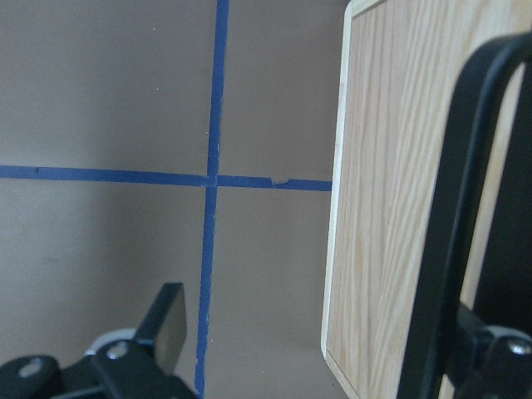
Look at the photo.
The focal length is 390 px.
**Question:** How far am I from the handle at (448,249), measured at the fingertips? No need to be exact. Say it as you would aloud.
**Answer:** Three inches.

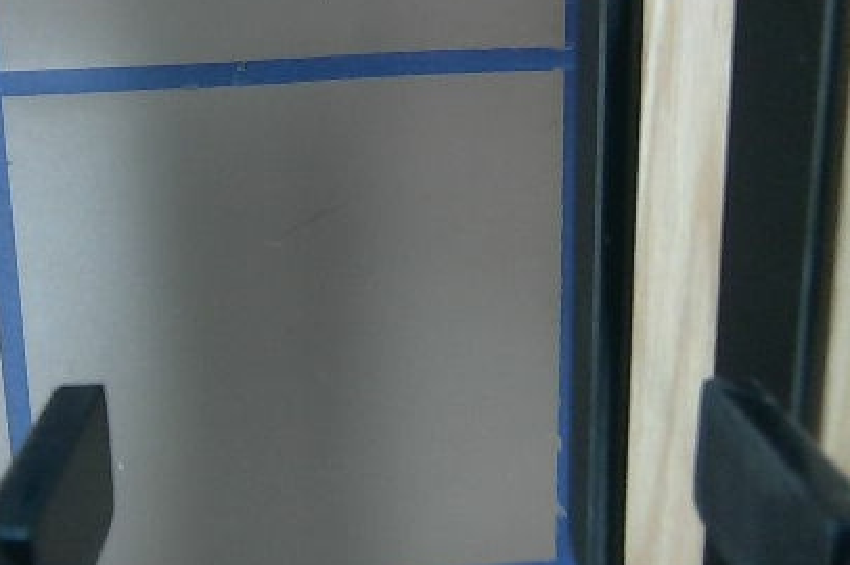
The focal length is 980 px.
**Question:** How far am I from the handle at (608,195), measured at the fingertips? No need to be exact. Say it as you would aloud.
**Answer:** Two inches.

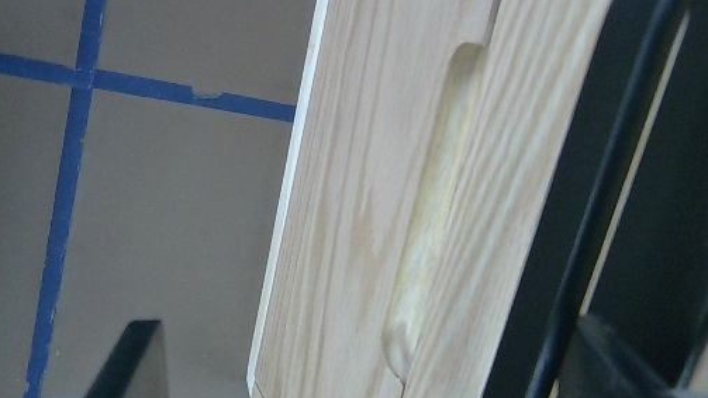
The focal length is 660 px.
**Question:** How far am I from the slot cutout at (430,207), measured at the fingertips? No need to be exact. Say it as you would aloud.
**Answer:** Three inches.

